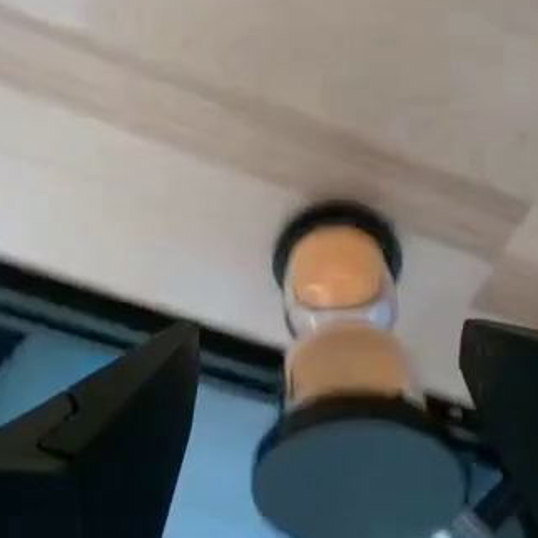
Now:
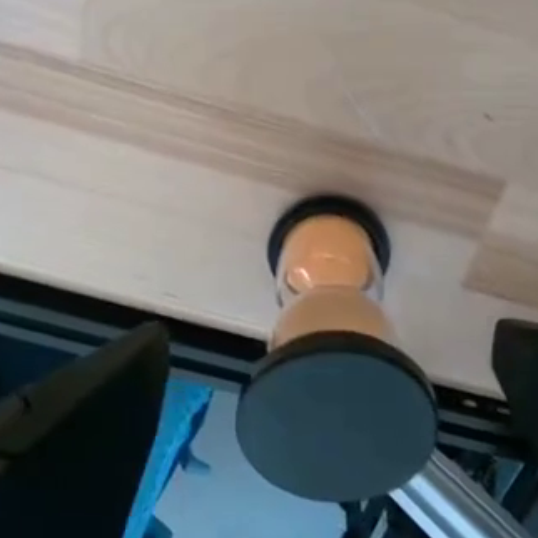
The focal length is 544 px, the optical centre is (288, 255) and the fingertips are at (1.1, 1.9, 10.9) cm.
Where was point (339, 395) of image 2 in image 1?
[369, 461]
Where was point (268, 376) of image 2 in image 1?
[294, 437]
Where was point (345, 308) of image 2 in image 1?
[366, 355]
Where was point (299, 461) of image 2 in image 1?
[322, 519]
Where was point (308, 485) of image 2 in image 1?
out of view
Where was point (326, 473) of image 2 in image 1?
[349, 531]
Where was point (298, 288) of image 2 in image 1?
[309, 305]
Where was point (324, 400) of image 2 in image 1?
[353, 464]
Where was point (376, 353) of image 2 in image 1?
[404, 419]
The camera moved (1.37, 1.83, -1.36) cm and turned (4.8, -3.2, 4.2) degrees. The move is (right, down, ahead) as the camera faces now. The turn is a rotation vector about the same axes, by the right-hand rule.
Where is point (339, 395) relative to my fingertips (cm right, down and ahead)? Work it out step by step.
In image 1: (369, 461)
Lens distortion: small
Corrected for the turn = (369, 461) rotated by (-4.8, 3.2, -4.2) degrees = (421, 509)
Parallax in y = 509 − 395 = 114 px
Pixels from centre = 509 − 255 = 254 px
Depth = (focal length × move down − pixels from centre × move ahead) / parallax = (544 × 1.83 − 254 × (-1.36)) / 114 = (995.52 − (-345.44)) / 114 = 1340.96 / 114 = 11.8 cm
Right of the camera = (x − centre x) × depth / focal length = (339 − 288) × 11.8 / 544 = 1.1 cm
Down from the camera = (y − centre y) × depth / focal length = (395 − 255) × 11.8 / 544 = 3.0 cm
From the fingertips = (right, down, depth) − fingertips = (1.1, 3.0, 11.8) − (1.1, 1.9, 10.9) = (0.0, 1.1, 0.9) cm
Would the fingertips close on that exact spot? maybe
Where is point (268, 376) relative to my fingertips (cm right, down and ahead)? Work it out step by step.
In image 1: (294, 437)
Lens distortion: small
Corrected for the turn = (294, 437) rotated by (-4.8, 3.2, -4.2) degrees = (341, 488)
Parallax in y = 488 − 376 = 112 px
Pixels from centre = 488 − 255 = 233 px
Depth = (focal length × move down − pixels from centre × move ahead) / parallax = (544 × 1.83 − 233 × (-1.36)) / 112 = (995.52 − (-316.88)) / 112 = 1312.4 / 112 = 11.7 cm
Right of the camera = (x − centre x) × depth / focal length = (268 − 288) × 11.7 / 544 = -0.4 cm
Down from the camera = (y − centre y) × depth / focal length = (376 − 255) × 11.7 / 544 = 2.6 cm
From the fingertips = (right, down, depth) − fingertips = (-0.4, 2.6, 11.7) − (1.1, 1.9, 10.9) = (-1.5, 0.7, 0.8) cm
Would the fingertips close on that exact spot? yes
